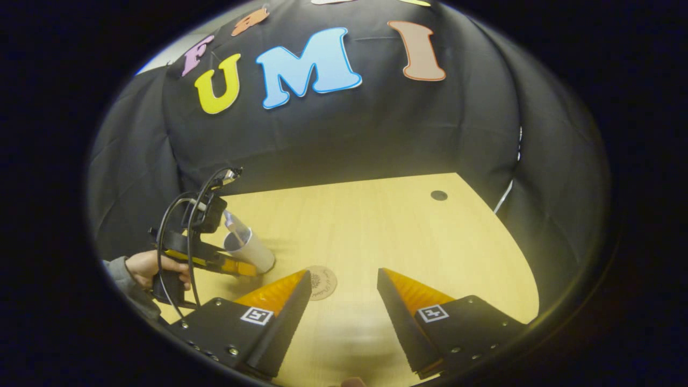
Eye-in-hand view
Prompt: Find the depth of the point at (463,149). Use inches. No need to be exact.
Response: about 19 inches

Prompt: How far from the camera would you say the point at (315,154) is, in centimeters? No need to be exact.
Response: about 58 centimeters

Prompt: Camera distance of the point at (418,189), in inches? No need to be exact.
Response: about 20 inches

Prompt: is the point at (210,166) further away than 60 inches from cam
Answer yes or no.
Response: no

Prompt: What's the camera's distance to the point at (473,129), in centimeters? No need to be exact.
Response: about 41 centimeters

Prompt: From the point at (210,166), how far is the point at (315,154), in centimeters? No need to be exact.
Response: about 57 centimeters

